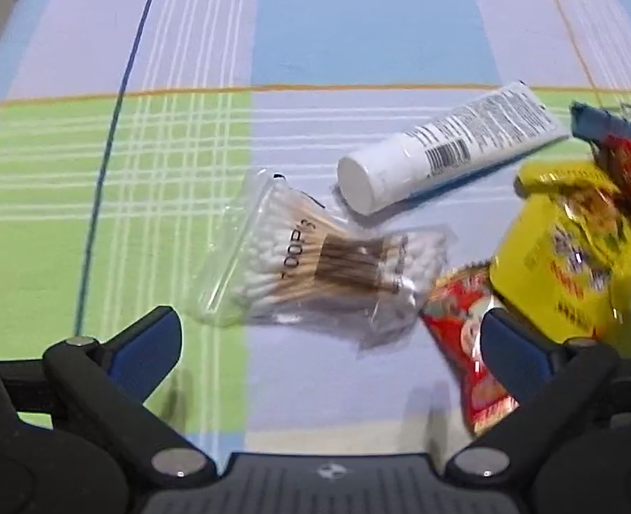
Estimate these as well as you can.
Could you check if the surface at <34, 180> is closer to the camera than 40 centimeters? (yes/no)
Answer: yes
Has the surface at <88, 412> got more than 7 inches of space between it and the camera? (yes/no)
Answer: no
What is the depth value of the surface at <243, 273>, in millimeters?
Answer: 215 millimeters
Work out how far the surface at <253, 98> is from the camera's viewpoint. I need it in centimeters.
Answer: 26.4 centimeters
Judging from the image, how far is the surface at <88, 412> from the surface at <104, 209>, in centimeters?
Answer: 17.4 centimeters
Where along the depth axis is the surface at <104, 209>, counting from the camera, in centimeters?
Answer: 23.2 centimeters
